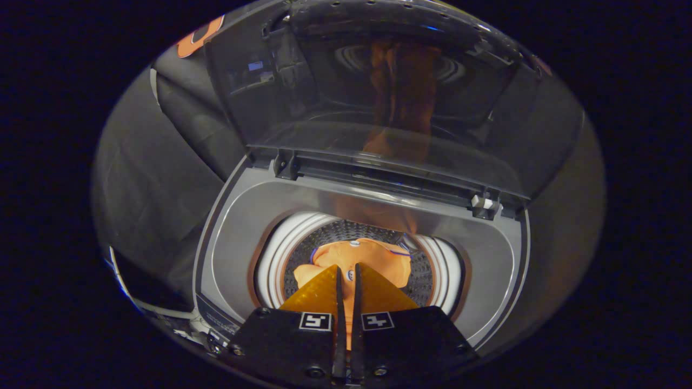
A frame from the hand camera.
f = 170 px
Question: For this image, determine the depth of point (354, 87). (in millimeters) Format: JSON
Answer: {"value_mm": 111}

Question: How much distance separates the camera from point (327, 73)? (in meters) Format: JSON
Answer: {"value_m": 0.101}

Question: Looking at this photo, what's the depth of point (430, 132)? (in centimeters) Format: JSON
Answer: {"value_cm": 13.3}

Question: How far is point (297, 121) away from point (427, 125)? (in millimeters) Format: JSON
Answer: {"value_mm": 123}

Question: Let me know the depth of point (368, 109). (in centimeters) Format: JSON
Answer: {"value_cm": 12.9}

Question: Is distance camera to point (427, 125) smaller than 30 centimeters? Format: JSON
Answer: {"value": true}

